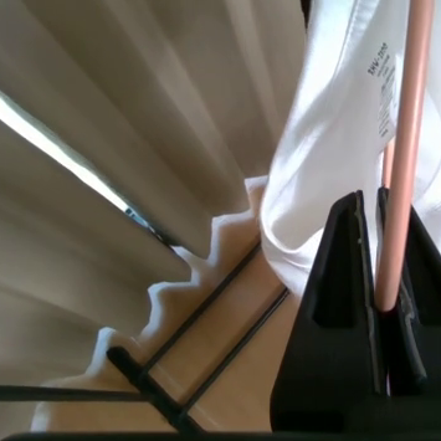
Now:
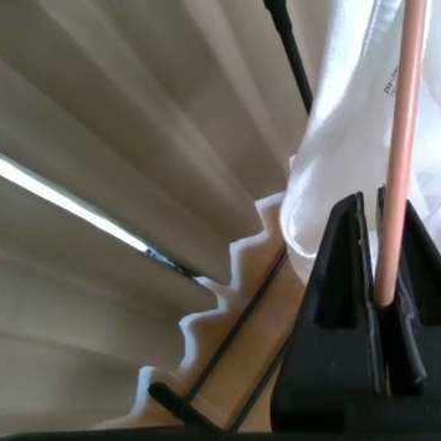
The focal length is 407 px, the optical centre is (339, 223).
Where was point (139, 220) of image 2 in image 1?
[126, 179]
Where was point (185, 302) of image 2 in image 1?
[158, 270]
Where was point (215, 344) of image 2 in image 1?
[182, 316]
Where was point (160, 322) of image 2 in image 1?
[130, 286]
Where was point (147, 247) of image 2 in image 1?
[127, 207]
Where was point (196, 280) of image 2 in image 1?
[174, 249]
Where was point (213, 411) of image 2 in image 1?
[170, 383]
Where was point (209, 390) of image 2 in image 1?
[169, 361]
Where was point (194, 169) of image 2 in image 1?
[190, 136]
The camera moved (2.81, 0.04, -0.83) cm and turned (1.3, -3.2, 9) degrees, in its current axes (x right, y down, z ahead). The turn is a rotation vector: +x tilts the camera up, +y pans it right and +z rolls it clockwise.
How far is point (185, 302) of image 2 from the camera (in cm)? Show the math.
In image 1: (158, 270)
Lens distortion: small
Without the rotation = (158, 270) rotated by (-1.3, 3.2, -9) degrees = (194, 304)
Parallax in x = 194 - 185 = 9 px, too small to triangulate
Depth ≈ 113.4 cm
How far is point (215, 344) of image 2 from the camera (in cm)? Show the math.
In image 1: (182, 316)
Lens distortion: small
Without the rotation = (182, 316) rotated by (-1.3, 3.2, -9) degrees = (223, 345)
Parallax in x = 223 - 215 = 8 px, too small to triangulate
Depth ≈ 121.0 cm
